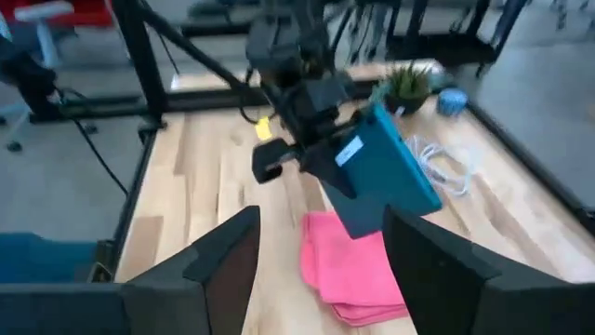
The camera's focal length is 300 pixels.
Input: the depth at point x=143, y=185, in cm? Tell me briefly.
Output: Point x=143, y=185 appears at a camera distance of 54.2 cm.
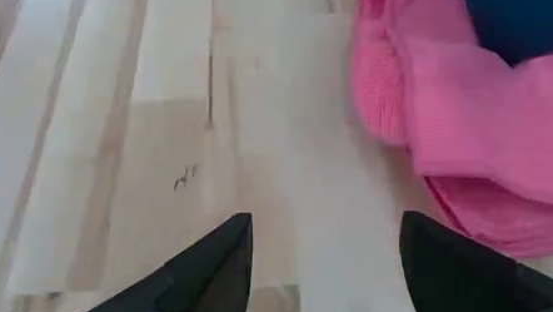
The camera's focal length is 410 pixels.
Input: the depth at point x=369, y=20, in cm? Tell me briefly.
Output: Point x=369, y=20 appears at a camera distance of 21.9 cm.
